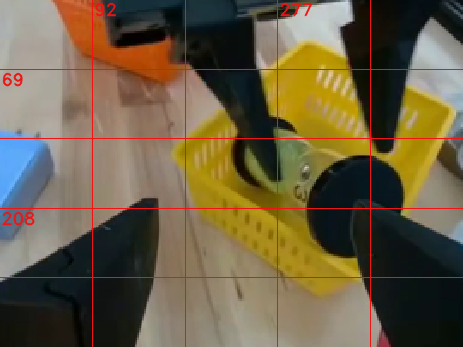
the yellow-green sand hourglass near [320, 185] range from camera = 173 mm
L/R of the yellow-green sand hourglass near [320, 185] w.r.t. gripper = right
